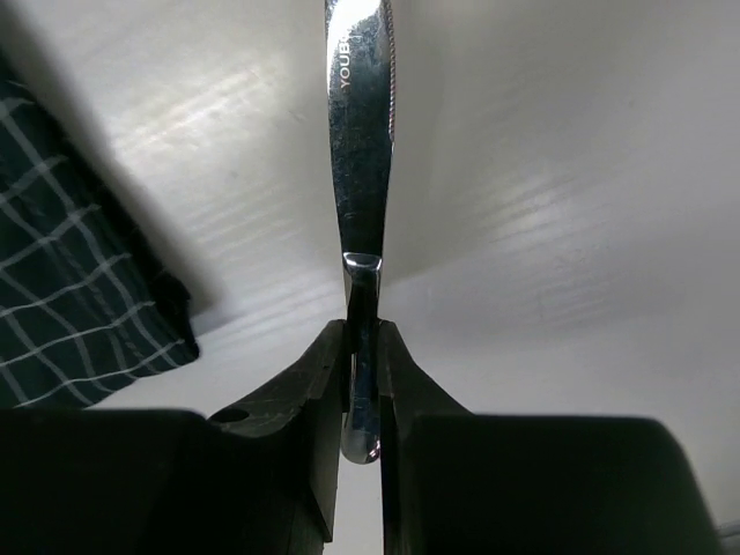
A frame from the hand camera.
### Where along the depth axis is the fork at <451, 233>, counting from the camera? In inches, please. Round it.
fork not found

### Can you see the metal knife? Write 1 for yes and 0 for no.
1

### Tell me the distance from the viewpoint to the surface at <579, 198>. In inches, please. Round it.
6 inches

